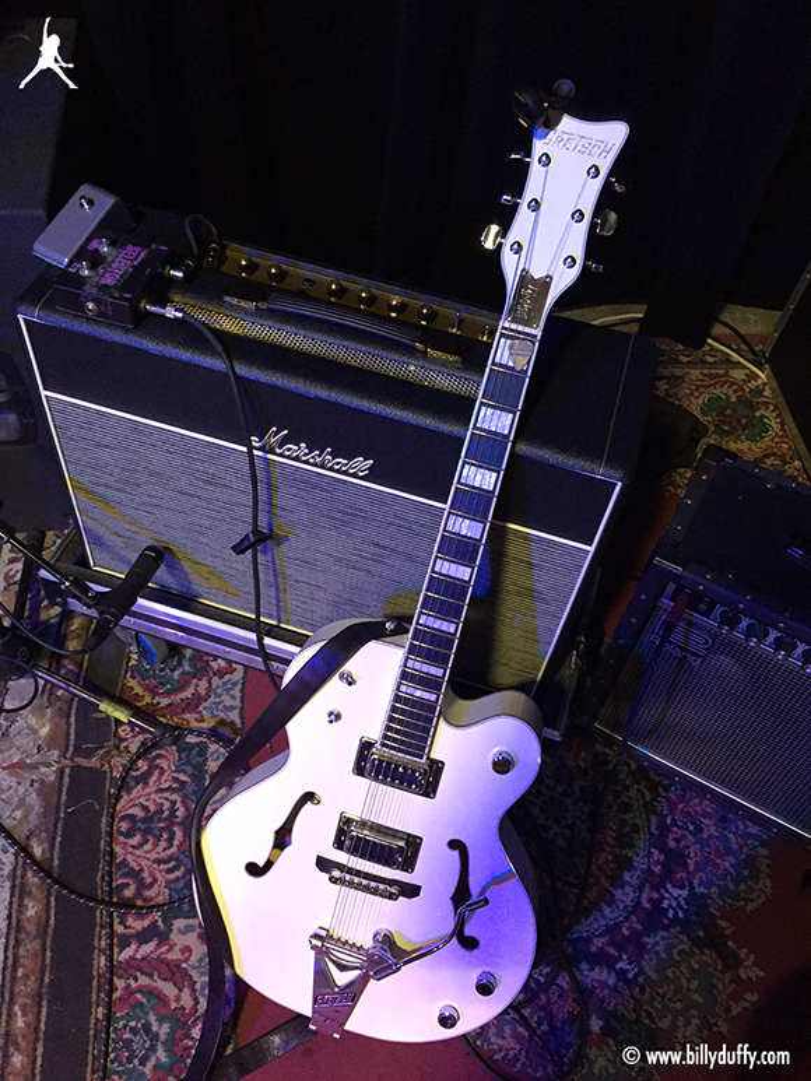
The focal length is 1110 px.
Give an estimate of the distance between the guitar neck located at (501, 406) and the electric guitar located at (399, 748).

37 centimeters

I want the one farther from the camera, pixel (218, 106) or the marshall amplifier located at (322, 446).

pixel (218, 106)

Work out how far pixel (504, 183) is from the marshall amplifier located at (322, 446).

71 centimeters

Compute the depth of the guitar string located at (494, 452) in camera coordinates.

111 centimeters

Tell me how far into the scene the electric guitar located at (399, 748) sits, measured from the camera.

116 centimeters

